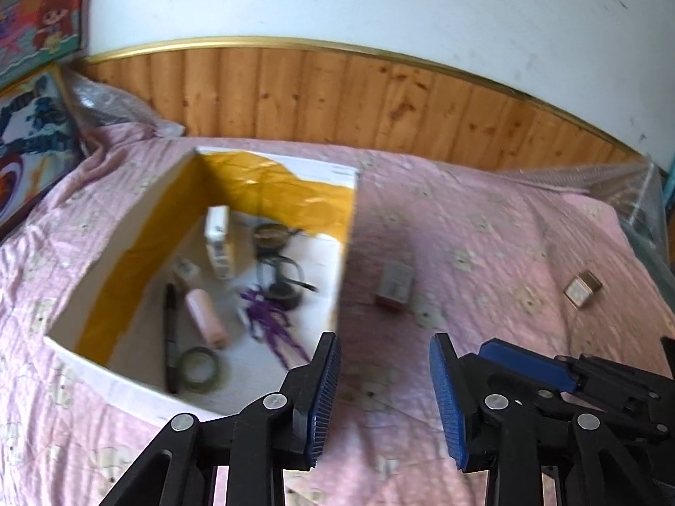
<question>If the black marker pen @ (170, 330) were pushed to the right in the image, would it end up nearer the photo's centre?
A. yes
B. no</question>
<answer>A. yes</answer>
<question>Would lifting the small brown square box @ (582, 290) straight up in the picture leave it on the right side of the image?
A. yes
B. no</question>
<answer>A. yes</answer>
<question>Which way should a virtual pan shift the view, right or left, so that the small white upright carton @ (217, 240) drifts toward the centre?
A. right
B. left</question>
<answer>B. left</answer>
